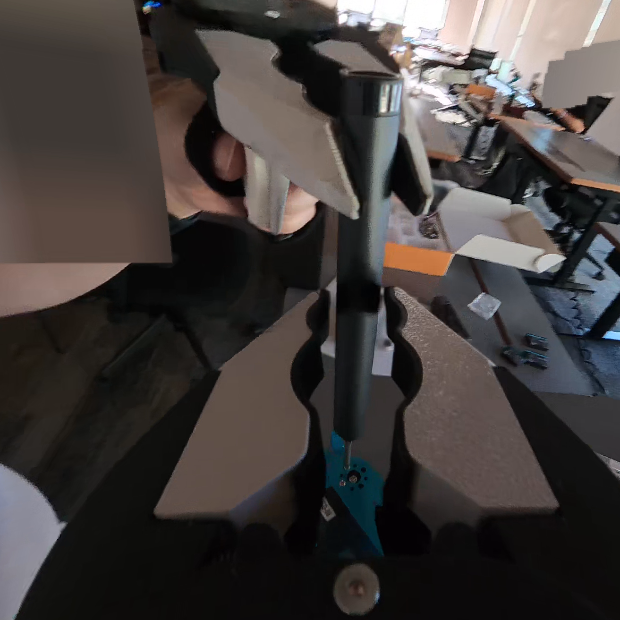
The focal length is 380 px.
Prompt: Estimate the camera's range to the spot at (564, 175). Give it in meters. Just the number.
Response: 2.000

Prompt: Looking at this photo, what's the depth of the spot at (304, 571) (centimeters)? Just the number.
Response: 5.1

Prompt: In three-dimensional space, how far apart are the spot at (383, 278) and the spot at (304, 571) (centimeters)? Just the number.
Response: 107.6

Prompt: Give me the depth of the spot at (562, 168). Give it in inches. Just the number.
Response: 80.3

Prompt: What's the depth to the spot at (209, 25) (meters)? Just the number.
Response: 0.158

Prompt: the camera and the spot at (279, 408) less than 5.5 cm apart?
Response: no

